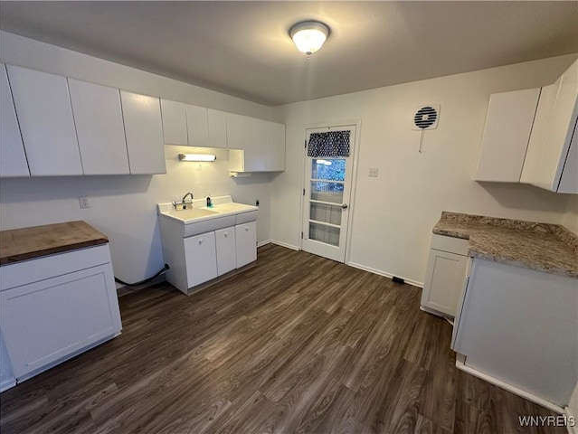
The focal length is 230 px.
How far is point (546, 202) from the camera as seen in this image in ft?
7.01

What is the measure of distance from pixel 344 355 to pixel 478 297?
111cm

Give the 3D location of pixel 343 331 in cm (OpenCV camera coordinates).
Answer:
(51, 108, 219)

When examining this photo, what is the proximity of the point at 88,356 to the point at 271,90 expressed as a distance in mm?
3407

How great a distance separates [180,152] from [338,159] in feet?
7.09

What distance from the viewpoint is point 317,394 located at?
5.25 feet

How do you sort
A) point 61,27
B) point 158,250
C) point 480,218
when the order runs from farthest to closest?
point 158,250 > point 480,218 > point 61,27

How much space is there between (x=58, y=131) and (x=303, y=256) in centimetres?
322

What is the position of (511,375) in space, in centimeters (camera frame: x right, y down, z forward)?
(160, 114, 167)

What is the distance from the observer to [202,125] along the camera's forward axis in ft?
8.98

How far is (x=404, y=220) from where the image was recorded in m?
2.96

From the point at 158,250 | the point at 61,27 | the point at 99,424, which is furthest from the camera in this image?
the point at 158,250

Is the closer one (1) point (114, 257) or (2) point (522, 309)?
(2) point (522, 309)

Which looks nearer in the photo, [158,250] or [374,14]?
[374,14]

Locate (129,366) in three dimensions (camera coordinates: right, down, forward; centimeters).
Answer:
(-123, 115, 178)

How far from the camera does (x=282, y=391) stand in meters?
1.62

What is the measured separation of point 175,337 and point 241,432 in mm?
1038

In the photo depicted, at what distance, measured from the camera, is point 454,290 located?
224 centimetres

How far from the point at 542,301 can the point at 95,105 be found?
368 centimetres

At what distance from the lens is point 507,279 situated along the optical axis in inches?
62.8

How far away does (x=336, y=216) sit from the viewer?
144 inches

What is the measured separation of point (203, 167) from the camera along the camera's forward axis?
3195 millimetres

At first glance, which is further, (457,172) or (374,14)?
(457,172)
